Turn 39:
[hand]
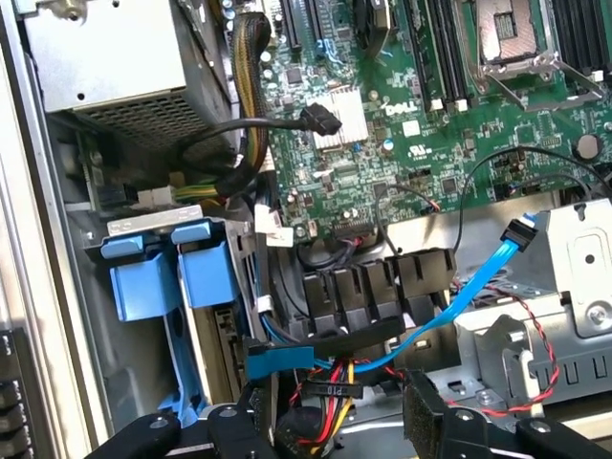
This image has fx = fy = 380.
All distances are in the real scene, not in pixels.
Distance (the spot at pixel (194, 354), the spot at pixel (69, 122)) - 12.7 cm.
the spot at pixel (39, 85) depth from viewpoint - 16.4 cm.
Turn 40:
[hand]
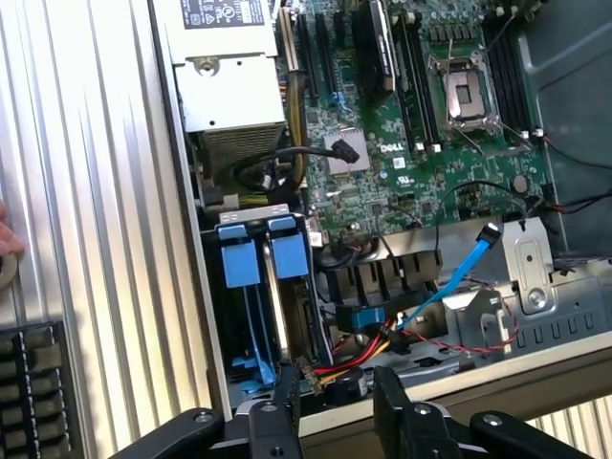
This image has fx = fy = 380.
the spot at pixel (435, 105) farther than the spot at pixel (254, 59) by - 18.7 cm.
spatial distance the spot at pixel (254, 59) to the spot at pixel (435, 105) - 26.3 cm.
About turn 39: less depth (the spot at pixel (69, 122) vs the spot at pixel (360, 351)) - The spot at pixel (69, 122).
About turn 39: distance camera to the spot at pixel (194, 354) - 18.6 cm.
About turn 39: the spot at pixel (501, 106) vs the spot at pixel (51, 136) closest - The spot at pixel (51, 136).
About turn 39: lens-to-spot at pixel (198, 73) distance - 20.0 cm.
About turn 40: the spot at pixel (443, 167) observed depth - 42.8 cm.
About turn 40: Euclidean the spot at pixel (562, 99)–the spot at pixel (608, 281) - 20.5 cm.
